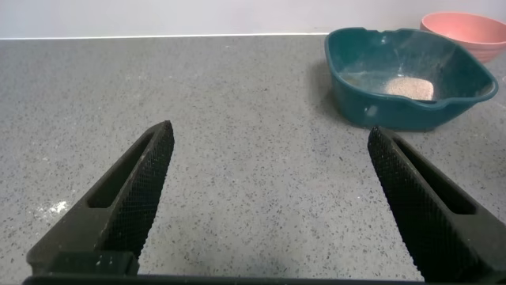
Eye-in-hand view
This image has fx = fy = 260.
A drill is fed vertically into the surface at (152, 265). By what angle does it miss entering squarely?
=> 0 deg
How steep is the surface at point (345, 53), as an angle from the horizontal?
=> 69 deg
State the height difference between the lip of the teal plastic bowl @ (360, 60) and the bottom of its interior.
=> 7.3 cm
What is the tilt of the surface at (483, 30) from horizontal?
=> 68 deg
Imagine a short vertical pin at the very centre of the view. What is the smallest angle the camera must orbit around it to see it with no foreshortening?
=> 46 deg
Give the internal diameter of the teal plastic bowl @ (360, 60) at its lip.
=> 20.7 cm
